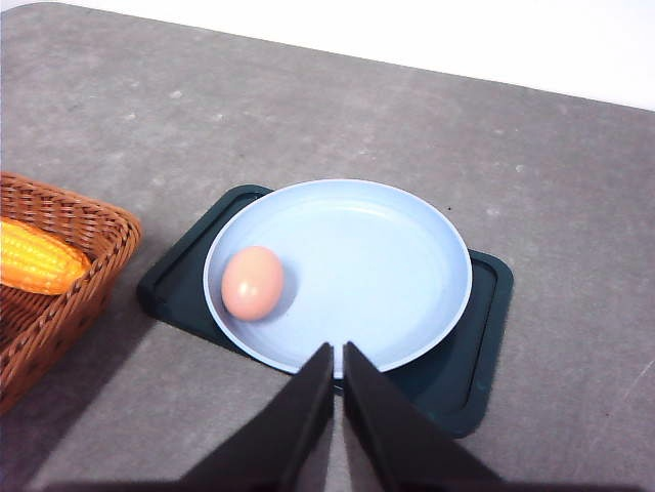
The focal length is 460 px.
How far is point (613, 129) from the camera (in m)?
0.56
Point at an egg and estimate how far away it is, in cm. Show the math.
Pixel: (253, 276)
Edge pixels: (252, 246), (252, 320)
Size in the image = 320 - 246 = 74 px
True size ≈ 5.3 cm
Depth = focal length * true size / size in the image = 460 * 5.3 / 74 = 32.9 cm
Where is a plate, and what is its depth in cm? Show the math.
Pixel: (379, 276)
Edge pixels: (203, 278), (471, 278)
Size in the image = 471 - 203 = 268 px
True size ≈ 19.4 cm
Depth = focal length * true size / size in the image = 460 * 19.4 / 268 = 33.3 cm
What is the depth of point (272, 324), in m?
0.34
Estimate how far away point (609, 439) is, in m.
0.29
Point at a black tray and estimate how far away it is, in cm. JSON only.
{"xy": [446, 381], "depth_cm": 31.2}
